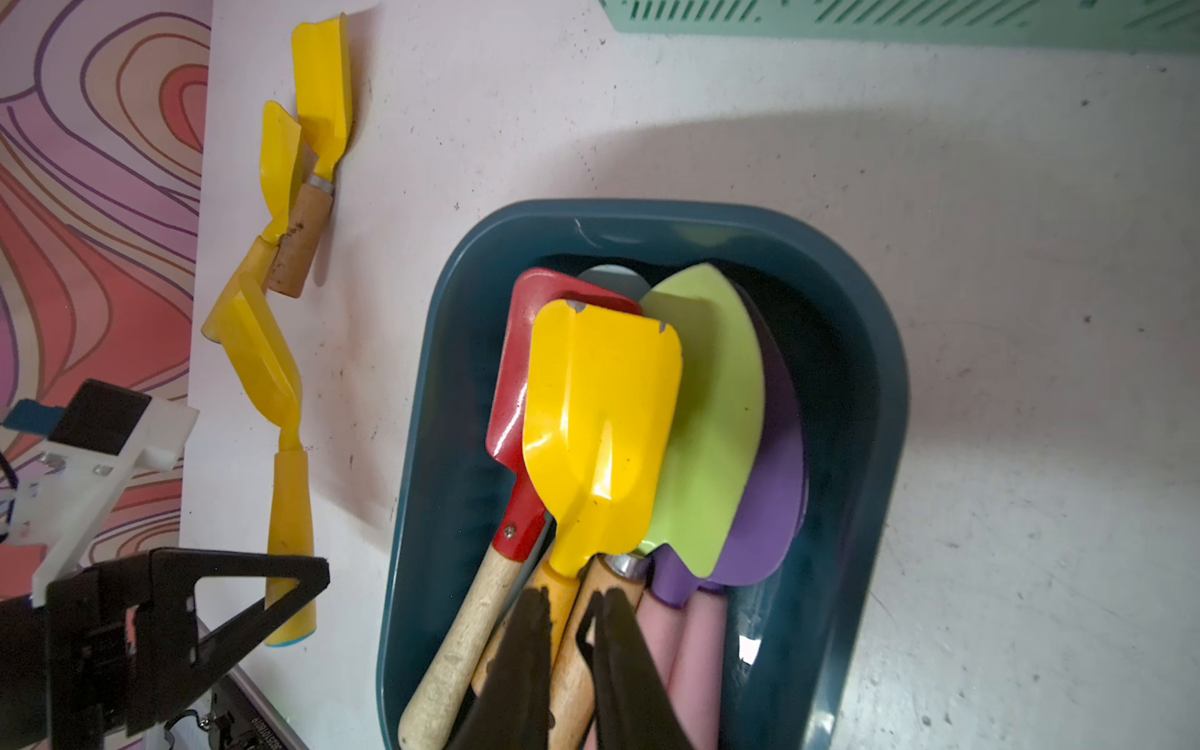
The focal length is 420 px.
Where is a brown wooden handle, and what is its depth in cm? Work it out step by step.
Pixel: (314, 201)
Edge pixels: (280, 293), (319, 188)
Span in the image = √((319 − 280)² + (293 − 188)²) = 112 px
True span ≈ 8.0 cm
Depth = focal length × true span / span in the image = 420 × 8.0 / 112 = 30.0 cm
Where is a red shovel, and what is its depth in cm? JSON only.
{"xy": [427, 722], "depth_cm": 17.8}
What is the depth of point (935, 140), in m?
0.144
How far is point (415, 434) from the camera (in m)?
0.185
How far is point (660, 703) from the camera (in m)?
0.063
